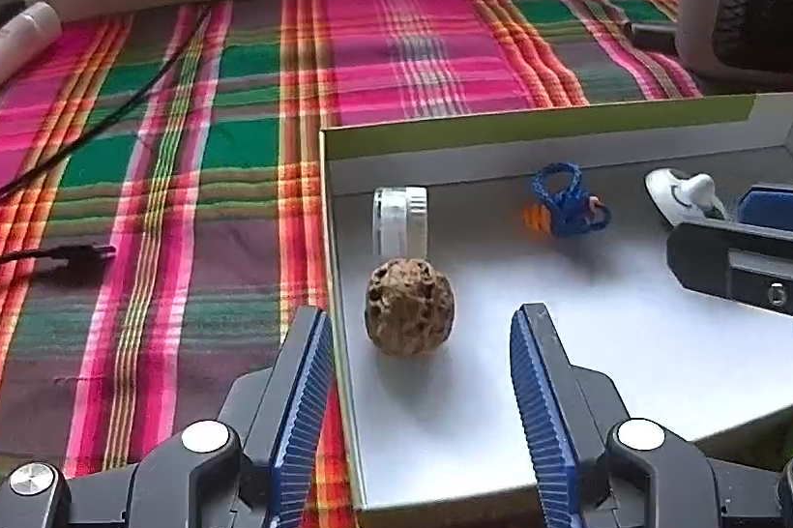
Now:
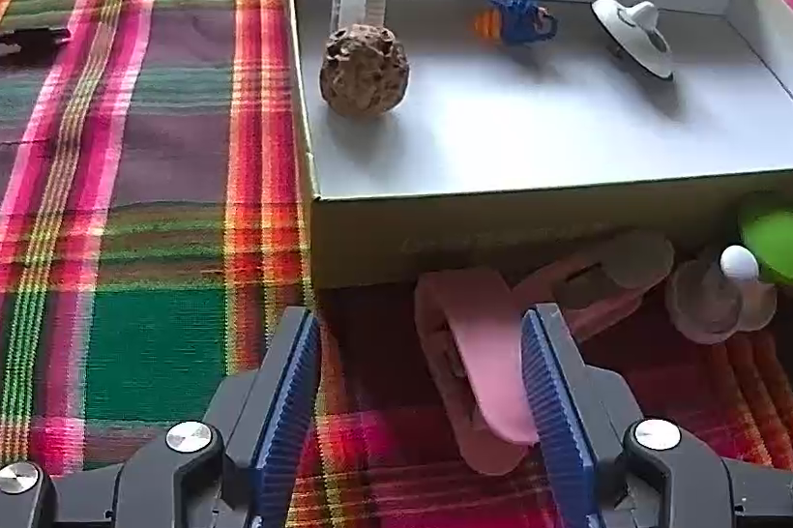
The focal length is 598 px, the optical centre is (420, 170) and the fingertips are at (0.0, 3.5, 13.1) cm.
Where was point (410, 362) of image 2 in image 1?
out of view
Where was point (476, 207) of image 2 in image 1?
[514, 496]
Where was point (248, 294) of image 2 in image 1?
out of view
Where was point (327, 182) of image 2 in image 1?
[372, 468]
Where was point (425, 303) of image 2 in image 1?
out of view
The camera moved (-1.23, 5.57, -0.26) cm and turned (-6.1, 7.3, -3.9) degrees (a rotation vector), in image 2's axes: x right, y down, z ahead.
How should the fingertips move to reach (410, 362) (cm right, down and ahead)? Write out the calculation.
Same point in image 1: out of view, so can't triangulate
Depth by eye ≈ 14.4 cm
Right of the camera ≈ -0.2 cm
Down from the camera ≈ 4.8 cm
From the fingertips = (right, down, depth) − fingertips = (-0.2, 4.8, 14.4) − (0.0, 3.5, 13.1) = (-0.2, 1.3, 1.3) cm
Between the fingers? maybe
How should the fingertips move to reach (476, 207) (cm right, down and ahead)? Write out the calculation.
Same point in image 1: (514, 496)
Lens distortion: too large to triangulate
Depth by eye ≈ 13.7 cm
Right of the camera = (x − centre x) × depth ÷ focal length = (476 − 420) × 13.7 ÷ 598 = 1.3 cm
Down from the camera = (y − centre y) × depth ÷ focal length = (207 − 170) × 13.7 ÷ 598 = 0.8 cm
From the fingertips = (right, down, depth) − fingertips = (1.3, 0.8, 13.7) − (0.0, 3.5, 13.1) = (1.3, -2.7, 0.6) cm
Between the fingers? no
